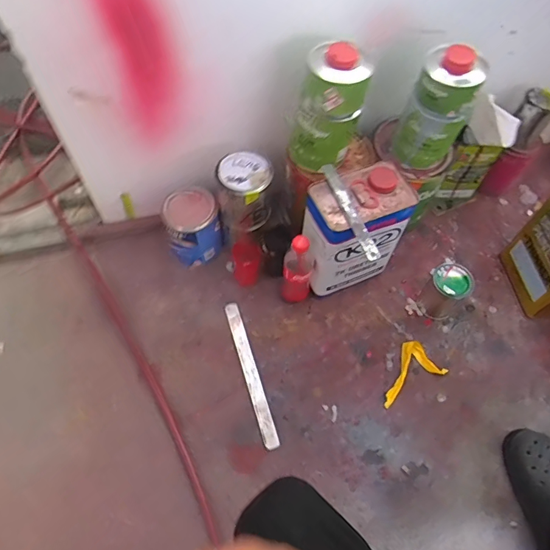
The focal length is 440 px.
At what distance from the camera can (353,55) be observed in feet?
2.271

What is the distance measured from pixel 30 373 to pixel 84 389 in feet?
0.373

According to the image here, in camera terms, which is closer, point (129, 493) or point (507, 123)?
point (129, 493)

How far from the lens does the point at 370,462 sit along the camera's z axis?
774mm

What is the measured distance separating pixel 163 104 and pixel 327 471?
0.696 metres

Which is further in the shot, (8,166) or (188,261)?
(8,166)

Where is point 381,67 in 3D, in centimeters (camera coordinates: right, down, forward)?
(19.6, -38.2, 81.5)

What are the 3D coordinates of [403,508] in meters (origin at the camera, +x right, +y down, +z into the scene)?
(0.215, 0.392, 0.743)

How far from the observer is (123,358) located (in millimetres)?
837

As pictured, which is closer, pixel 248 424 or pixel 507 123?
pixel 248 424

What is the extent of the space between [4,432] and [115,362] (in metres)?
0.218

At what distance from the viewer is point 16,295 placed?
0.903m

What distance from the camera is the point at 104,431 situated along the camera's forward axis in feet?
2.570

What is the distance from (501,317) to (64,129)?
0.903m

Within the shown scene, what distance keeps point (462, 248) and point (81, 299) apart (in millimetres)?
829

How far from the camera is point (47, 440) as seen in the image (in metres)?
0.778

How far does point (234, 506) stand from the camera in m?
0.727

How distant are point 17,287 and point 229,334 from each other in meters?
0.450

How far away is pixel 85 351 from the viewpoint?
33.45 inches

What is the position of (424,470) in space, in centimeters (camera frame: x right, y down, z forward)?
(26.2, 34.3, 77.8)

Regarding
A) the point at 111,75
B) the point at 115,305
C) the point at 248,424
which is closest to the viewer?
the point at 111,75

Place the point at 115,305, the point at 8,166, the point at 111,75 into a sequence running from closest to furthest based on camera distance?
the point at 111,75 → the point at 115,305 → the point at 8,166

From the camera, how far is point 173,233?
2.841 feet
